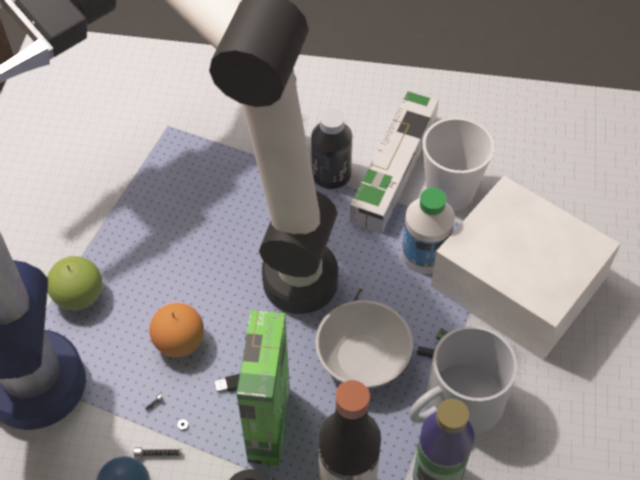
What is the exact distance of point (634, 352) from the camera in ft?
3.87

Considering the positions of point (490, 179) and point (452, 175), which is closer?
point (452, 175)

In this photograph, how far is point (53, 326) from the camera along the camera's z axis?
119.8cm

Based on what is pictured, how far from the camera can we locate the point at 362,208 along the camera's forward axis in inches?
49.08

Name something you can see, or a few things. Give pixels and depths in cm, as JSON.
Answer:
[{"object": "mug", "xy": [470, 374], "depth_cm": 115.7}, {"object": "bolt", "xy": [156, 452], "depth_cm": 110.2}]

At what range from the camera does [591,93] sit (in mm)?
1406

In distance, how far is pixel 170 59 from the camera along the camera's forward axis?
144.4 centimetres

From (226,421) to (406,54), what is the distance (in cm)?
138.0

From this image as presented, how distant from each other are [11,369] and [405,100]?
24.44 inches

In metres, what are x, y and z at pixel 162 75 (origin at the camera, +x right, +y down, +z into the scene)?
(-0.222, -0.232, 1.427)

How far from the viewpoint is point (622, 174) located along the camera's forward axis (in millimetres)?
1326

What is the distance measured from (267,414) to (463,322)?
1.028 feet

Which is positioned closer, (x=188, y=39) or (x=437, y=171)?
(x=437, y=171)

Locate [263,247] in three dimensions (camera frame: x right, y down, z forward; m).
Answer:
(-0.062, 0.008, 1.117)

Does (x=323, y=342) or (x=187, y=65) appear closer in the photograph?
(x=323, y=342)

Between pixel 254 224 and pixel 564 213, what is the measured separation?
381 millimetres

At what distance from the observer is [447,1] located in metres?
2.42

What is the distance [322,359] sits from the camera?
1129 mm
